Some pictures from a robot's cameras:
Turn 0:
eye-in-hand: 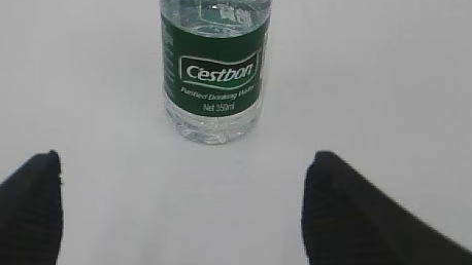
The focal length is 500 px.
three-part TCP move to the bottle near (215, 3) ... Right: 0.8 in, up: 0.1 in and forward: 5.0 in.
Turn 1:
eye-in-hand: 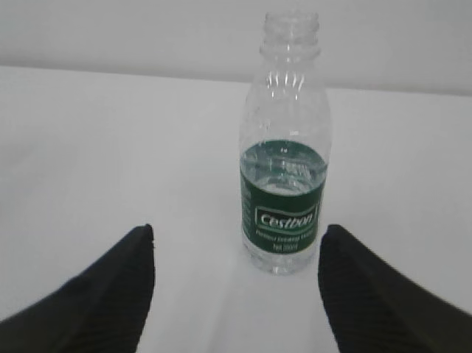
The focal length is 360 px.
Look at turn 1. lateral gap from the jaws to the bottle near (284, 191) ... Right: 1.3 in.
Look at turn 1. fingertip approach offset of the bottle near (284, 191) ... 3.7 in.
